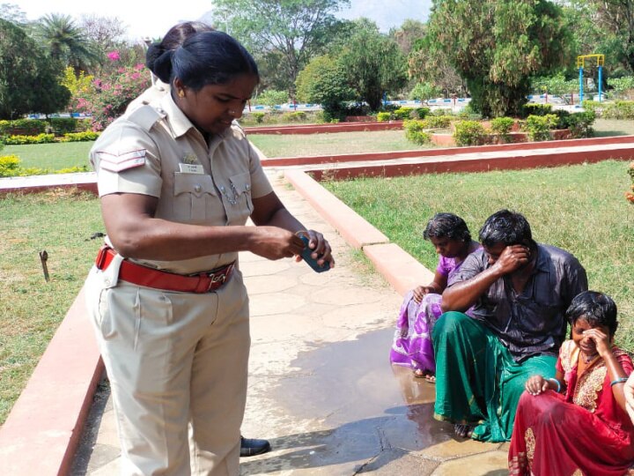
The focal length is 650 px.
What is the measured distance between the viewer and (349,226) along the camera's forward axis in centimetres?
626

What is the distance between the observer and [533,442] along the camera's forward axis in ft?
6.75

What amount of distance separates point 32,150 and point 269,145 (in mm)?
8622

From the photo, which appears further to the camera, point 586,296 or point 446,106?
point 446,106

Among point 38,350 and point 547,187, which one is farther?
point 547,187

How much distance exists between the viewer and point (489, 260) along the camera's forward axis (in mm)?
2586

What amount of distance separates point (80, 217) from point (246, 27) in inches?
1709

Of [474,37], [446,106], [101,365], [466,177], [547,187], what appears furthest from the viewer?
[446,106]

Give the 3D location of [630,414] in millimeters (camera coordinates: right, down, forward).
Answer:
(857, 484, 1772)

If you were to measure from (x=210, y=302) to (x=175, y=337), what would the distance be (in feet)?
0.44

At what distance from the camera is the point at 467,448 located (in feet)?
8.27

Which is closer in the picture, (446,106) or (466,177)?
(466,177)

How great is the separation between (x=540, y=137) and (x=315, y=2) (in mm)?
35276

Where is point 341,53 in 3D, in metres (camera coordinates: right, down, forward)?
(1.19, -9.04, 31.70)

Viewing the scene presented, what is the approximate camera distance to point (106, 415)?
2.92 meters

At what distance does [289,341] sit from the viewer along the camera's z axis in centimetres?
385

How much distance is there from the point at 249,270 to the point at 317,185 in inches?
151

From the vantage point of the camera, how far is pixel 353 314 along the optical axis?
4262 mm

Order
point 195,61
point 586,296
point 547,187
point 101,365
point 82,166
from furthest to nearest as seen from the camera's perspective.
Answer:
point 82,166 → point 547,187 → point 101,365 → point 586,296 → point 195,61

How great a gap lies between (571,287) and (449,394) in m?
0.63

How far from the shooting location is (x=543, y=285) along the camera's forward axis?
2482 mm

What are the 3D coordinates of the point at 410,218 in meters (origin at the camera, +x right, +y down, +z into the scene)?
(1.00, -0.21, 6.91)

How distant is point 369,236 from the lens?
5770 mm
